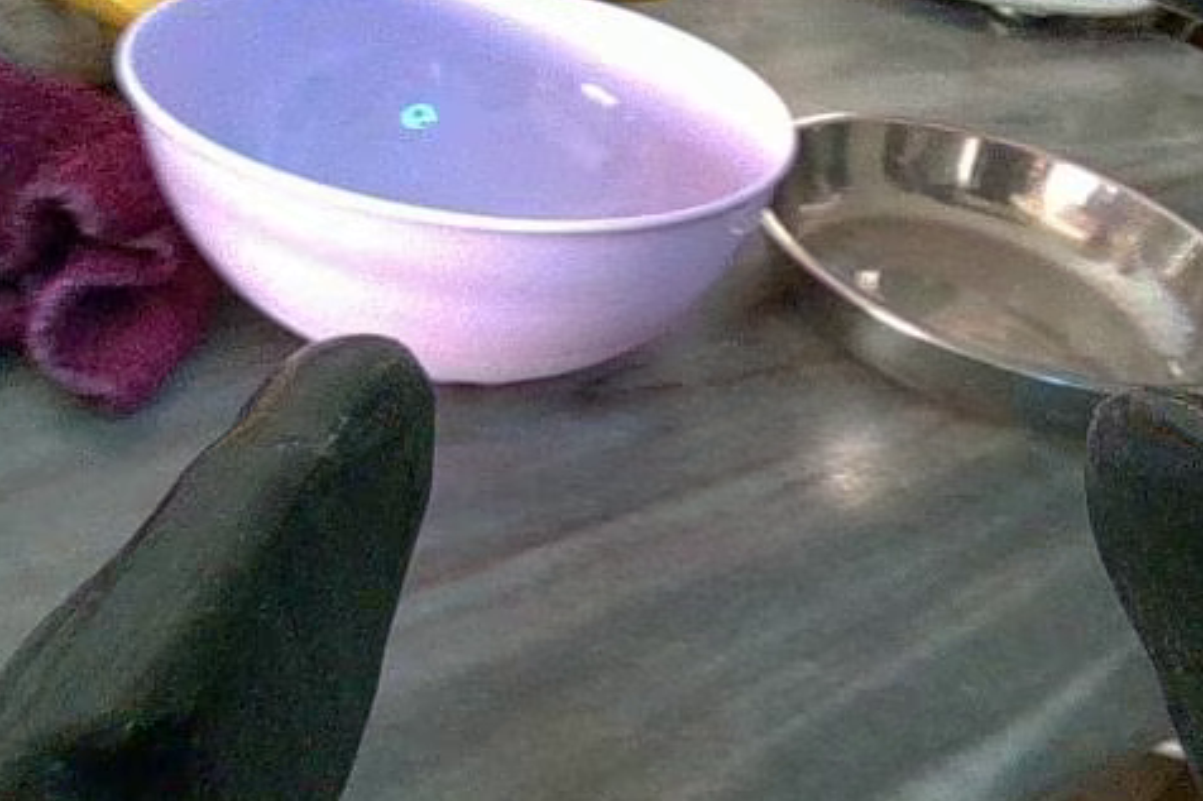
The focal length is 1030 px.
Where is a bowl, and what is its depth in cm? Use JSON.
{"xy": [499, 175], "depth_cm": 28.1}
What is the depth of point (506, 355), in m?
0.203
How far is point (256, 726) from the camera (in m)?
0.064
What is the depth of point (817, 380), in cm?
27.0
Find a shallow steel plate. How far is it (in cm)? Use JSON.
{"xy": [989, 269], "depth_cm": 33.6}
